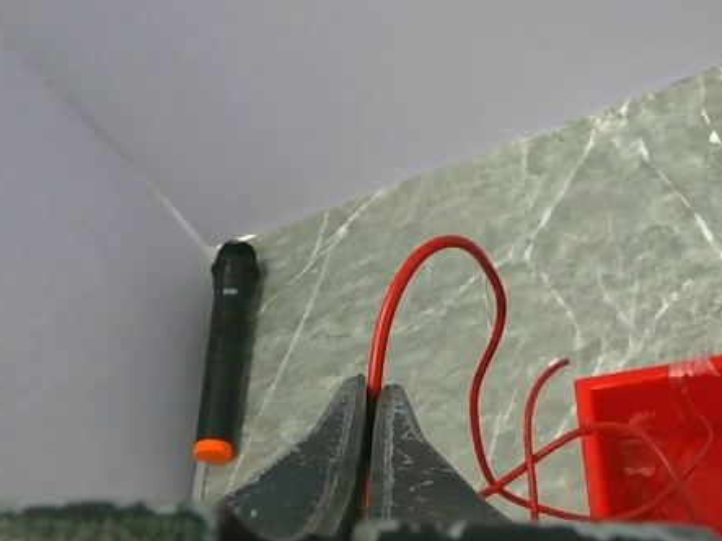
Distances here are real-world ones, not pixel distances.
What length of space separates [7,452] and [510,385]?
372 millimetres

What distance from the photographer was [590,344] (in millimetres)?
477

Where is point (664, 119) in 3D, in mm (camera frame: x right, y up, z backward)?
(281, 139, -580)

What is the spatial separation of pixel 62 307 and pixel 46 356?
4.9 centimetres

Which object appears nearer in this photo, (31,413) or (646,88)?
(31,413)

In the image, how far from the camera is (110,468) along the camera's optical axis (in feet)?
1.753

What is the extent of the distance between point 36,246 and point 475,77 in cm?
41.7

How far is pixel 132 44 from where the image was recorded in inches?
23.71

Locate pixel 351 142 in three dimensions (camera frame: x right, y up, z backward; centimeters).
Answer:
(-0.9, 13.1, -67.4)

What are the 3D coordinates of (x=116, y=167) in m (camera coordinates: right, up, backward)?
(-0.250, 0.105, -0.680)

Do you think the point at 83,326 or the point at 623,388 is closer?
the point at 623,388

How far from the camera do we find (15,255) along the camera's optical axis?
1.731 ft

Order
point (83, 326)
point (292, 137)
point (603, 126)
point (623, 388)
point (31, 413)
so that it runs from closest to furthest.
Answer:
point (623, 388) < point (31, 413) < point (83, 326) < point (603, 126) < point (292, 137)

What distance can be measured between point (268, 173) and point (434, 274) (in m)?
0.229

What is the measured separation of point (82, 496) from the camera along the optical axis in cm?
50.1

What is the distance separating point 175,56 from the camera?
609 millimetres

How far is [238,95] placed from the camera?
638 mm

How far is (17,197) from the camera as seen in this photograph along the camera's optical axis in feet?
1.802

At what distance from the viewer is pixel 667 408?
37.4 cm

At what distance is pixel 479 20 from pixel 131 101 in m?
0.342

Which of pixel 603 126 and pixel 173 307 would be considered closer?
pixel 603 126

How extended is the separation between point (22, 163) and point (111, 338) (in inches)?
6.53

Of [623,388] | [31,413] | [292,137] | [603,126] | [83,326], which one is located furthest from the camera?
[292,137]
